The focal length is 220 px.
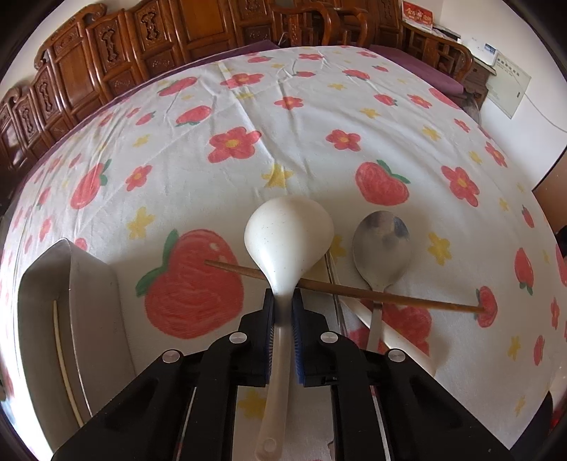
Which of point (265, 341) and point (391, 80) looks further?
point (391, 80)

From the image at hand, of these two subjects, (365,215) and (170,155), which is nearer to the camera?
(365,215)

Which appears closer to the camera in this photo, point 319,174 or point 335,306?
point 335,306

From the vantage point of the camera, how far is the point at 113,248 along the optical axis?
15.3 centimetres

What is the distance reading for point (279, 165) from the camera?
0.180 metres

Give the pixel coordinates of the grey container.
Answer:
(84, 283)

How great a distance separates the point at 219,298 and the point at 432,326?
0.146m

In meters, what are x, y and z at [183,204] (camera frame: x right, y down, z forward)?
(-0.083, -0.031, 0.168)

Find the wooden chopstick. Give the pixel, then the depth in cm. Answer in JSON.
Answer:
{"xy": [340, 288], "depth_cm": 12.3}

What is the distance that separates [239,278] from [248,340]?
6.4 cm

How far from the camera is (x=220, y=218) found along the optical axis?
0.522 ft

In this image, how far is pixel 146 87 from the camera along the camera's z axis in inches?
13.01

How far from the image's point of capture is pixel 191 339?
121 mm

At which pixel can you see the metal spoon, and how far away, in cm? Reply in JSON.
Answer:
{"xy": [383, 244], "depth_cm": 12.2}

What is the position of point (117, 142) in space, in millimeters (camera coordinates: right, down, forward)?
(-248, -148, 231)

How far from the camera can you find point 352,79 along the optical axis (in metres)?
0.268

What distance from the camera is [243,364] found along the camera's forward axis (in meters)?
0.070

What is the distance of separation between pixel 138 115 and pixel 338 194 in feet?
1.159

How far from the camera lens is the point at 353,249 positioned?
135 millimetres

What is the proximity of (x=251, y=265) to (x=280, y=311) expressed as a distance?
1.63 inches

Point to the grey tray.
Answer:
(71,319)

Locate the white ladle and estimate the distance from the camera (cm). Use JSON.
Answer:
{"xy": [289, 237], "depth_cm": 11.6}
